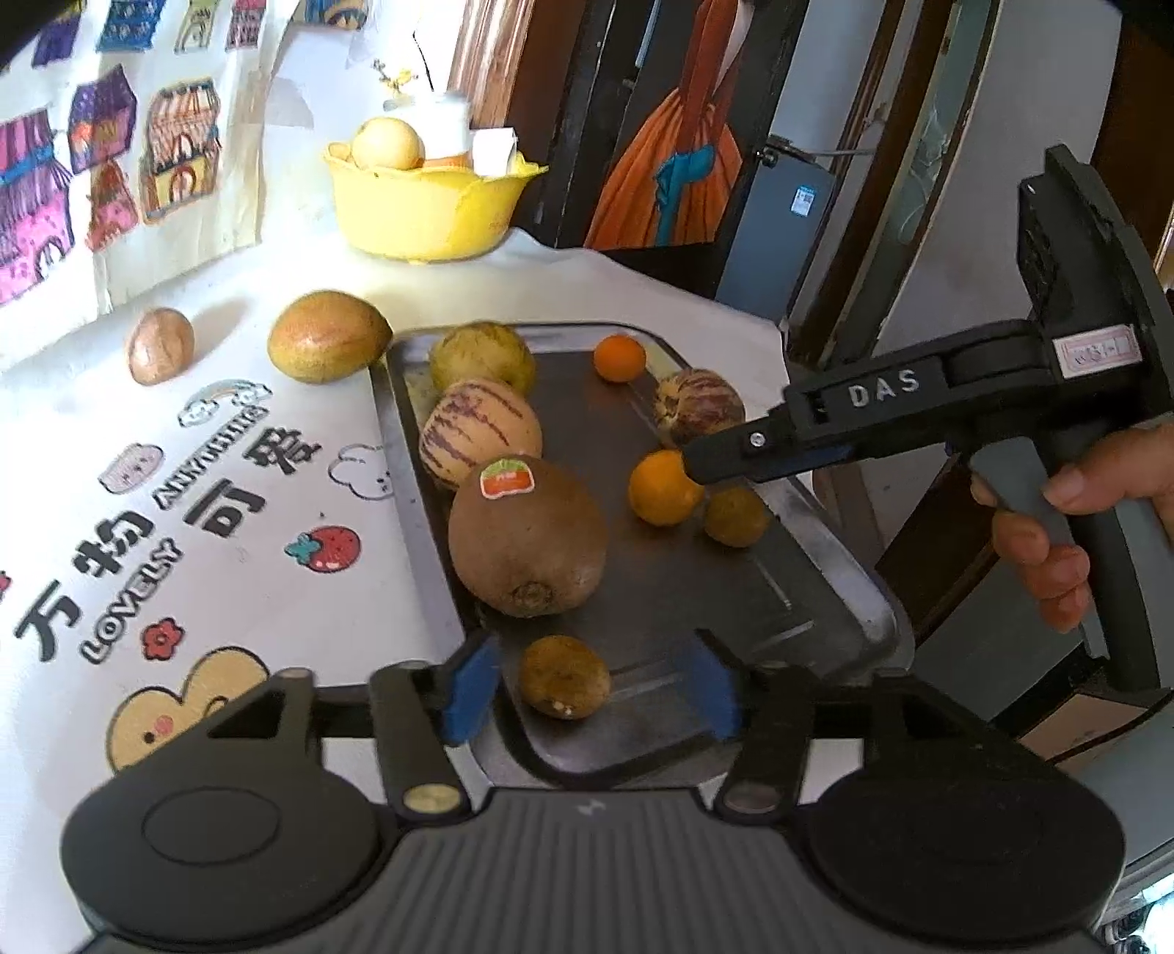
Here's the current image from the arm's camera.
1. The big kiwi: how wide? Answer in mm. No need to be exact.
57 millimetres
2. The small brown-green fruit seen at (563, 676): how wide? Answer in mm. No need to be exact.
31 millimetres
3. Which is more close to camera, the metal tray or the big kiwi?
The big kiwi
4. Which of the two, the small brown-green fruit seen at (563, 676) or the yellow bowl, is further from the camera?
The yellow bowl
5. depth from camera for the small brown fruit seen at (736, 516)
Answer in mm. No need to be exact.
244 millimetres
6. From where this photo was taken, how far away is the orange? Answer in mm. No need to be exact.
241 millimetres
